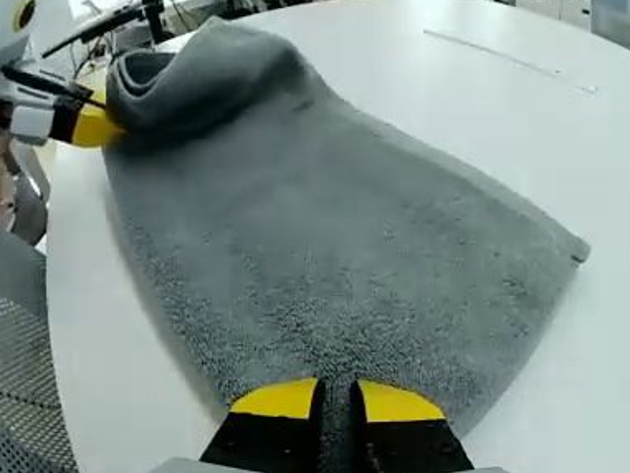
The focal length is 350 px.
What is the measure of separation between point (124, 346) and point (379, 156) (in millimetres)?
179

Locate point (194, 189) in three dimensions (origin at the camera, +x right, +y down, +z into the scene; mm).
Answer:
(-74, -28, 204)

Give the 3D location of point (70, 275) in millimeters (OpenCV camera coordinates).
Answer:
(-157, 27, 183)

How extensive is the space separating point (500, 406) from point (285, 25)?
68.2 centimetres

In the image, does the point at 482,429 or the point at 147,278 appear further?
the point at 147,278

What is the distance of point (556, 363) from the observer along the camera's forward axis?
0.118 meters

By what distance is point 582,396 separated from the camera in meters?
0.104

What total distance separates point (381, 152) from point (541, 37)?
0.614 metres

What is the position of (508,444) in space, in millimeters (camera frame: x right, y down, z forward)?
(71, 80, 100)

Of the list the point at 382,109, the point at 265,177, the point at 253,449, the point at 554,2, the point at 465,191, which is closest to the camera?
the point at 253,449

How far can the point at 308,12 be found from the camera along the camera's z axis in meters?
0.676

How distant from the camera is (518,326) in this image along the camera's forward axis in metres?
0.121

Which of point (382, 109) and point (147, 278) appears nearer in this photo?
point (147, 278)

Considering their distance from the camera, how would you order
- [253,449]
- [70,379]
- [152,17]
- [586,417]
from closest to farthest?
[253,449] → [586,417] → [70,379] → [152,17]

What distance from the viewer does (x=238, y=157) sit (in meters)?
0.219

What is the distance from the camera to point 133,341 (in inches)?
5.87

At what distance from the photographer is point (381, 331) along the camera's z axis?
12.9 centimetres

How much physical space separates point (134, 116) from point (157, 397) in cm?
18.5

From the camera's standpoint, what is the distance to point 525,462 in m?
0.093

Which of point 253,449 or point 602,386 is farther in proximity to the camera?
point 602,386

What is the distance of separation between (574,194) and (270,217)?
20.0cm

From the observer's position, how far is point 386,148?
0.212 m

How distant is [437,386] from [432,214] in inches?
3.48
